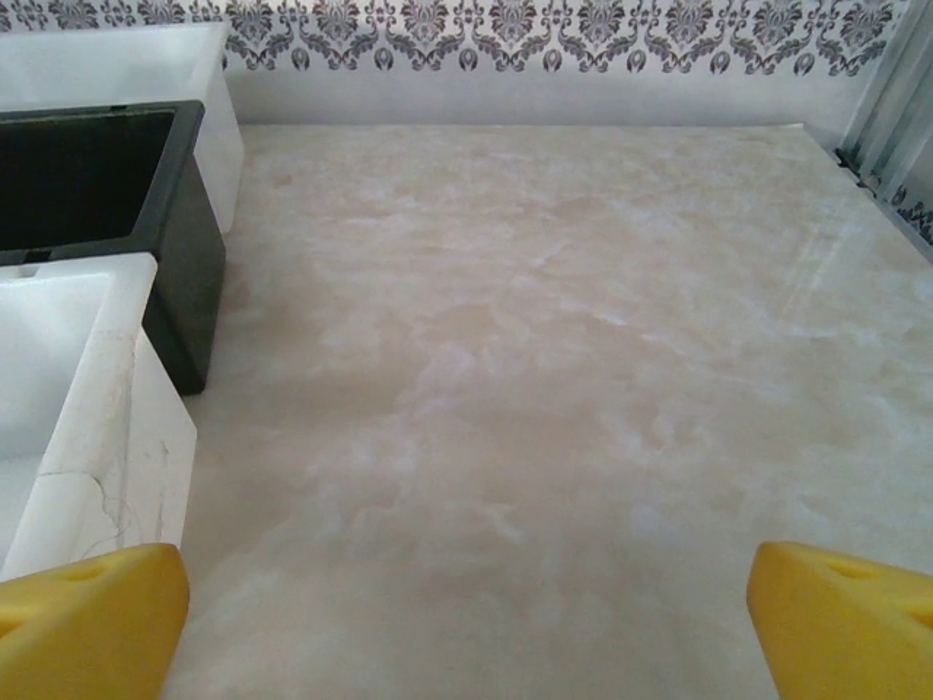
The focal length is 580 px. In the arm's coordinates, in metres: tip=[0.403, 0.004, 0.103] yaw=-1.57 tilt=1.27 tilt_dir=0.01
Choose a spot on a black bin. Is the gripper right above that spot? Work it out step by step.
Black bin: pixel (98, 181)
Where the gripper would land: below the image
Offset right in the image ≈ -0.172 m
Offset up in the image ≈ 0.205 m
Image right, in the arm's axes = (cos(yaw), sin(yaw)) = (cos(-1.57), sin(-1.57)) = (0.001, -1.000)
Image up, in the arm's axes = (-sin(yaw), cos(yaw)) = (1.000, 0.001)
Move = offset right · image right + offset up · image up = -0.172 · (0.001, -1.000) + 0.205 · (1.000, 0.001) = (0.205, 0.172) m
New position = tip + move = (0.403, 0.004) + (0.205, 0.172) = (0.608, 0.176) m
Length of the move = √(0.205² + 0.172²) = 0.268 m
Lined up (within 0.02 m)? 0.268 ≥ 0.02, so no
